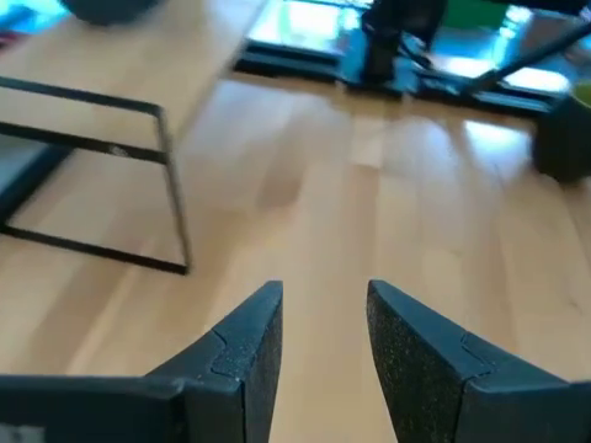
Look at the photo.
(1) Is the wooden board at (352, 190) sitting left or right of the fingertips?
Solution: Right.
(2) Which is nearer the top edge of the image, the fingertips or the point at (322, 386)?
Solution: The fingertips.
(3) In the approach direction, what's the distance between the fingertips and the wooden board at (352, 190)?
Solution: Approx. 38.1 cm.
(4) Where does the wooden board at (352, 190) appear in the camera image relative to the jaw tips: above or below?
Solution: Above.
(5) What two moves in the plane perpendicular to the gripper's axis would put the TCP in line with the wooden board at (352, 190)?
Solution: Right 7.0 cm, then down 7.1 cm.
